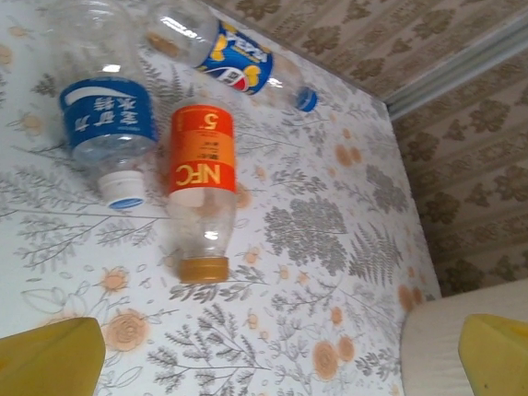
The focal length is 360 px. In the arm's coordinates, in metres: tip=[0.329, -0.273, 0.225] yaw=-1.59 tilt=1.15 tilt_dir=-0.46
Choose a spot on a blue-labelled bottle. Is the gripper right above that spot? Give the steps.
Blue-labelled bottle: at (106, 105)
Spot straight below the gripper: (56, 376)
Offset right in the image ≈ -0.029 m (as if seen from straight overhead; perspective puts the point's pixel right of the landing spot)
Offset up in the image ≈ 0.165 m
Image right, in the arm's axes = (cos(yaw), sin(yaw)) = (cos(-1.59), sin(-1.59)) = (-0.019, -1.000)
Image up, in the arm's axes = (-sin(yaw), cos(yaw)) = (1.000, -0.019)
Move = offset right × image right + offset up × image up = -0.029 × (-0.019, -1.000) + 0.165 × (1.000, -0.019) = (0.166, 0.026) m
New position = tip + move = (0.329, -0.273) + (0.166, 0.026) = (0.495, -0.247) m
Length of the move = √(0.166² + 0.026²) = 0.168 m
Lined up (within 0.02 m)? 0.168 ≥ 0.02, so no
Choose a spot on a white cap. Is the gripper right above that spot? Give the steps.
White cap: at (120, 187)
Spot straight below the gripper: (56, 376)
Offset right in the image ≈ -0.002 m
Offset up in the image ≈ 0.118 m
Image right, in the arm's axes = (cos(yaw), sin(yaw)) = (cos(-1.59), sin(-1.59)) = (-0.019, -1.000)
Image up, in the arm's axes = (-sin(yaw), cos(yaw)) = (1.000, -0.019)
Move = offset right × image right + offset up × image up = -0.002 × (-0.019, -1.000) + 0.118 × (1.000, -0.019) = (0.118, 0.000) m
New position = tip + move = (0.329, -0.273) + (0.118, 0.000) = (0.447, -0.273) m
Length of the move = √(0.118² + 0.000²) = 0.118 m
Lined up (within 0.02 m)? 0.118 ≥ 0.02, so no
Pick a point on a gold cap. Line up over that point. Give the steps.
Gold cap: at (208, 270)
Spot straight below the gripper: (56, 376)
Offset right in the image ≈ 0.079 m
Offset up in the image ≈ 0.077 m
Image right, in the arm's axes = (cos(yaw), sin(yaw)) = (cos(-1.59), sin(-1.59)) = (-0.019, -1.000)
Image up, in the arm's axes = (-sin(yaw), cos(yaw)) = (1.000, -0.019)
Move = offset right × image right + offset up × image up = 0.079 × (-0.019, -1.000) + 0.077 × (1.000, -0.019) = (0.075, -0.080) m
New position = tip + move = (0.329, -0.273) + (0.075, -0.080) = (0.404, -0.353) m
Length of the move = √(0.075² + (-0.080)²) = 0.110 m
Lined up already (within 0.02 m)? 0.110 ≥ 0.02, so no
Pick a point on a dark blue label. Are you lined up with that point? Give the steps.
Dark blue label: at (239, 63)
Spot straight below the gripper: (56, 376)
Offset right in the image ≈ 0.082 m
Offset up in the image ≈ 0.303 m
Image right, in the arm's axes = (cos(yaw), sin(yaw)) = (cos(-1.59), sin(-1.59)) = (-0.019, -1.000)
Image up, in the arm's axes = (-sin(yaw), cos(yaw)) = (1.000, -0.019)
Move = offset right × image right + offset up × image up = 0.082 × (-0.019, -1.000) + 0.303 × (1.000, -0.019) = (0.301, -0.088) m
New position = tip + move = (0.329, -0.273) + (0.301, -0.088) = (0.630, -0.361) m
Length of the move = √(0.301² + (-0.088)²) = 0.314 m
Lined up (within 0.02 m)? 0.314 ≥ 0.02, so no
